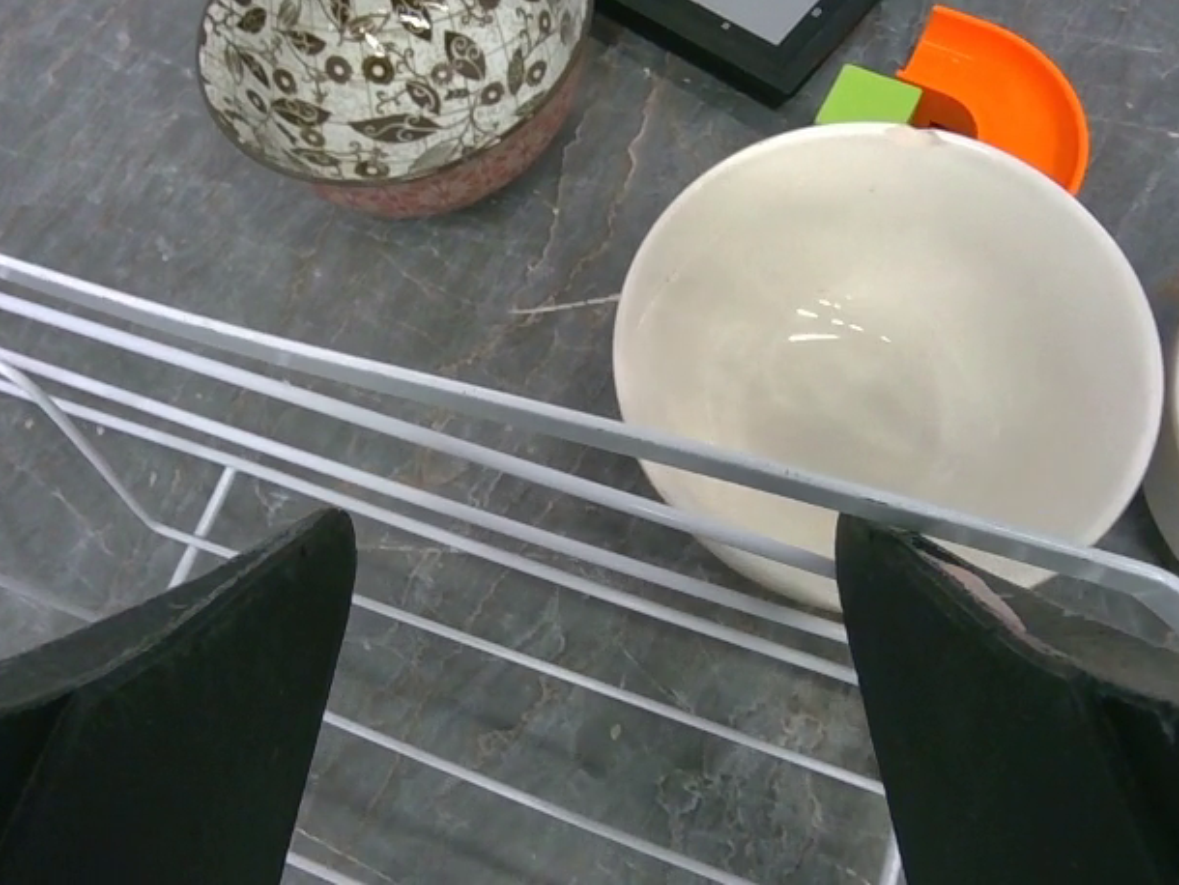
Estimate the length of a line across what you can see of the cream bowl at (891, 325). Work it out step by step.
True span ≈ 11.4 cm
Edge pixels: (645, 239), (1160, 379)
Span in the image = √((1160 − 645)² + (379 − 239)²) = 534 px
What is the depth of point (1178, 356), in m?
0.184
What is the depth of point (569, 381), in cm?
25.6
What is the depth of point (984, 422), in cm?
21.8
